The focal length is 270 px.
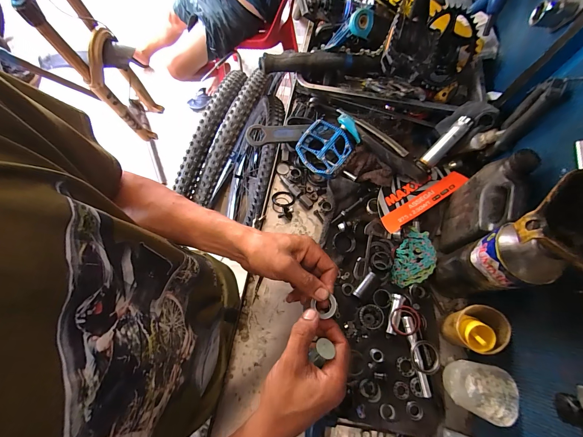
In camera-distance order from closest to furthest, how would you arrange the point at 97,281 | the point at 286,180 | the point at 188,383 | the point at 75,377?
the point at 75,377 → the point at 97,281 → the point at 188,383 → the point at 286,180

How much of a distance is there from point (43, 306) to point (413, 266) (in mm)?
515

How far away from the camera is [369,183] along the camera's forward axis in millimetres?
587

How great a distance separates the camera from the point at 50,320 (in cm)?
18.0

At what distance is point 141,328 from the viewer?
0.26 metres

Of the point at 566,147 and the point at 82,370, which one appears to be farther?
the point at 566,147

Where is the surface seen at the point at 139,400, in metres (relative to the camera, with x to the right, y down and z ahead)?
(-0.134, 0.161, 0.241)

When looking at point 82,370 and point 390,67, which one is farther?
point 390,67

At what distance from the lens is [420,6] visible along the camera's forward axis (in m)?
0.41

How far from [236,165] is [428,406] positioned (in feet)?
3.58

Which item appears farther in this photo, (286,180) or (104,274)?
(286,180)

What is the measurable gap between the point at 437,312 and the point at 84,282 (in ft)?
1.79

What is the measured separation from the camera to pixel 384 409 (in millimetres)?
460

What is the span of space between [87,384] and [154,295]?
4.42 inches

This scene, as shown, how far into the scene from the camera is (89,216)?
0.728ft

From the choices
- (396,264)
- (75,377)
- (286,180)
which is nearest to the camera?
(75,377)

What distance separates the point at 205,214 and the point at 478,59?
2.182 ft

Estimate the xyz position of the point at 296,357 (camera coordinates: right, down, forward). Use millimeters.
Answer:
(6, 145, 284)

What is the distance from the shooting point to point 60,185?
0.22 meters

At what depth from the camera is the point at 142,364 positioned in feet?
0.82

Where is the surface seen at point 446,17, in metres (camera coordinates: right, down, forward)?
(0.287, -0.371, 0.503)

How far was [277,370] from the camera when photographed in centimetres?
28.5

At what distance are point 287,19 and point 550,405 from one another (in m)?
1.64
